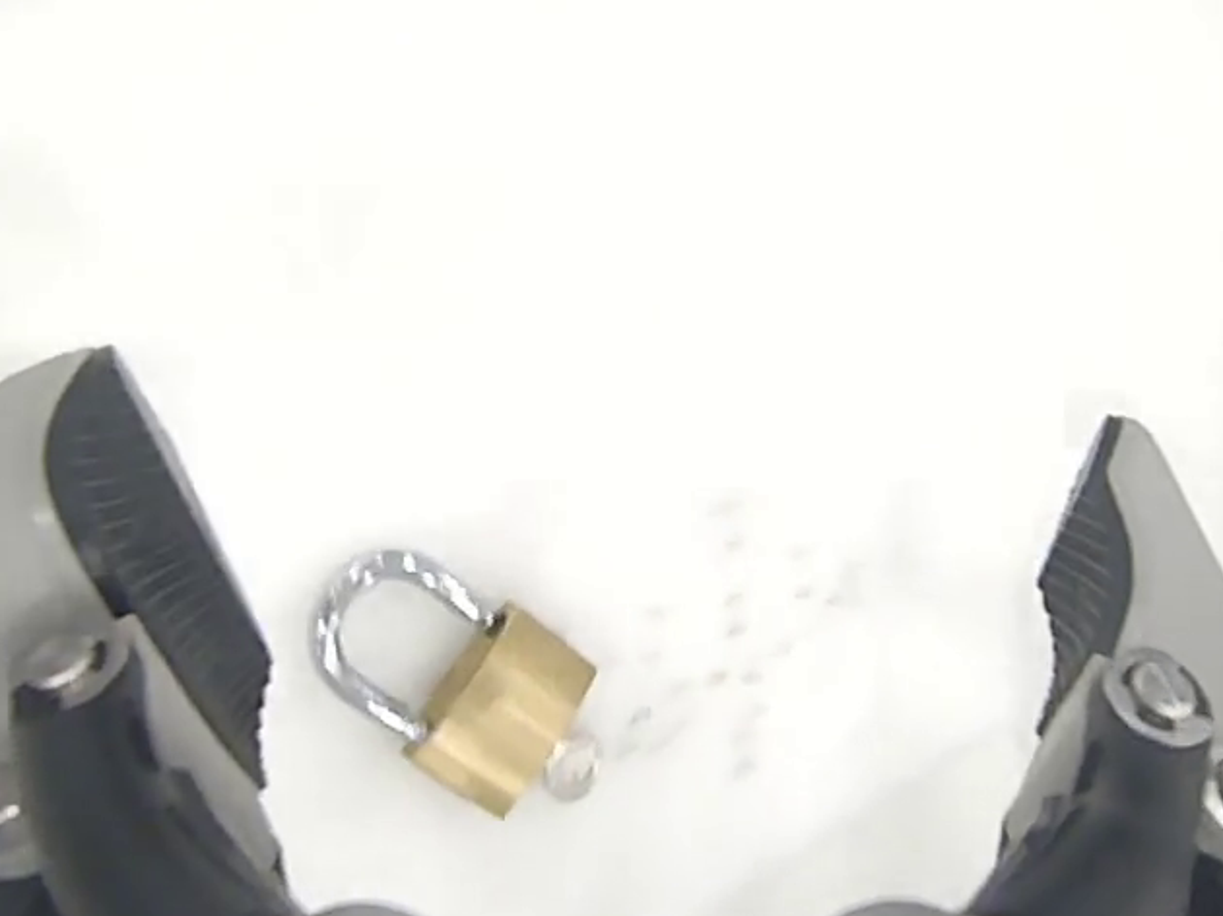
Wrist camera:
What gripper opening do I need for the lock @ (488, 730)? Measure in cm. 4.4cm.
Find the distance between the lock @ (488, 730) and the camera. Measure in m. 0.230m.
